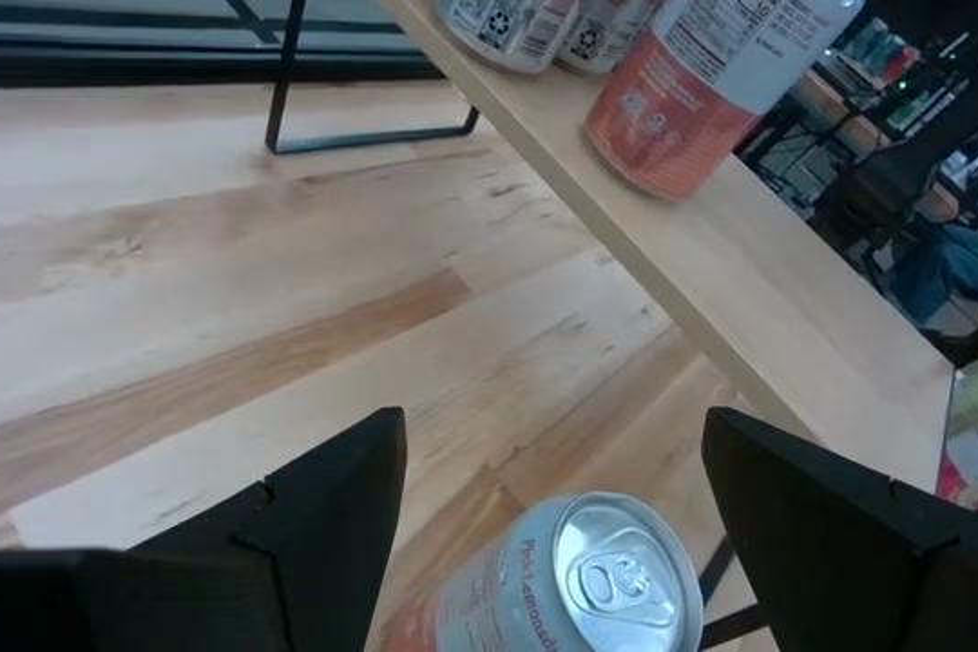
**Tell me how far into the scene the silver can seen at (515,29) sits, measured from the camera. (Unit: inches) Reply in plain English.**
Along the camera's viewing axis, the silver can seen at (515,29) is 10.2in out.

**Measure the sideways offset of the silver can seen at (515,29) from the jaws. (Unit: inches) Reply in plain English.**
The left/right gap between the gripper fingers and the silver can seen at (515,29) measures 0.2in left.

